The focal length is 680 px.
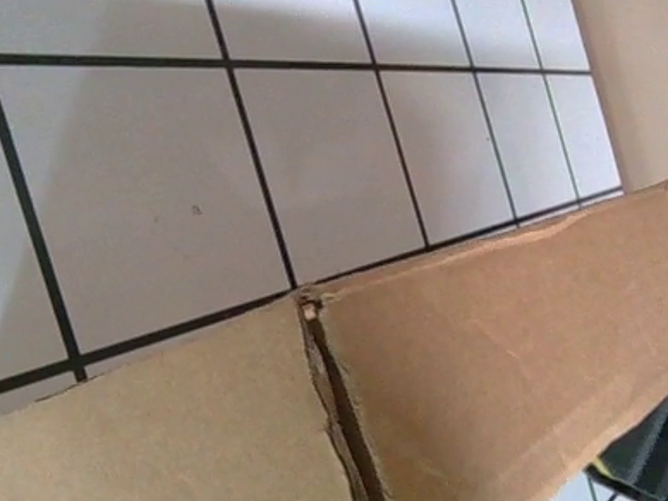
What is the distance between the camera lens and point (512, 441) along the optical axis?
10.8 cm

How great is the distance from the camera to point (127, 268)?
0.780ft

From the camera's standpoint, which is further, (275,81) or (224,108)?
(275,81)

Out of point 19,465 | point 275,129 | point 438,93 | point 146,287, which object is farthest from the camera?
point 438,93

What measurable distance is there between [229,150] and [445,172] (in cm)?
15.1

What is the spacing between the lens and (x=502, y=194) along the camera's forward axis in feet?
1.408

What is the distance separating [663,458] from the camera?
224 millimetres

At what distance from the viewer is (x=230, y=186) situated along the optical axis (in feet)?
0.912

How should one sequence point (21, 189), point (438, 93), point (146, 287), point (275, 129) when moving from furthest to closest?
point (438, 93), point (275, 129), point (146, 287), point (21, 189)

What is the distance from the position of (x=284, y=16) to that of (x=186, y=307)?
5.96 inches

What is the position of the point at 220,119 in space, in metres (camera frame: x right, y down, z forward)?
(-0.046, -0.053, 0.282)

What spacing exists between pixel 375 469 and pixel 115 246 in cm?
17.2

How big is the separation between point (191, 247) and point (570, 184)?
1.109 feet

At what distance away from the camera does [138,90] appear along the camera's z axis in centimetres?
25.8

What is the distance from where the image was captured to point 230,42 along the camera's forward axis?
295mm

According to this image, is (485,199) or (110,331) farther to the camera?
(485,199)

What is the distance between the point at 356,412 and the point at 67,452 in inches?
3.29

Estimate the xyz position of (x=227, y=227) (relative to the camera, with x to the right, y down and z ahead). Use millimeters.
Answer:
(-42, -9, 272)

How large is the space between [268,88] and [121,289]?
119 mm

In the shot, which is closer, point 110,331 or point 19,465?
point 19,465

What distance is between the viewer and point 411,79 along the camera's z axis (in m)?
0.384

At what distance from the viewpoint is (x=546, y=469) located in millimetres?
111

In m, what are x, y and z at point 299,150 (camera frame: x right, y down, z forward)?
(-0.015, -0.045, 0.310)
